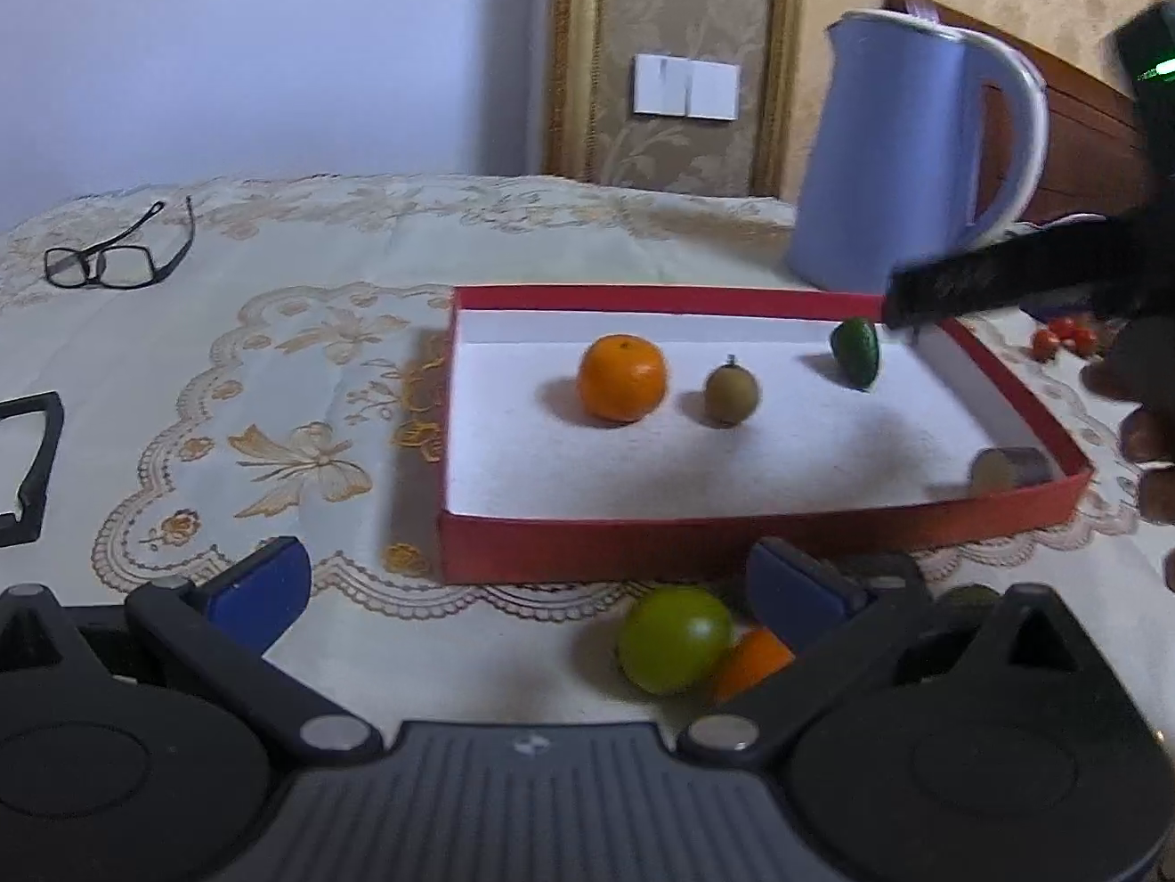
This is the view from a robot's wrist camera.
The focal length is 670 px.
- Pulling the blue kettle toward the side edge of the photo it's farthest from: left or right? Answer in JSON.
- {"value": "left"}
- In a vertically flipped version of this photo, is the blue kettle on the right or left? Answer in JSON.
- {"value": "right"}
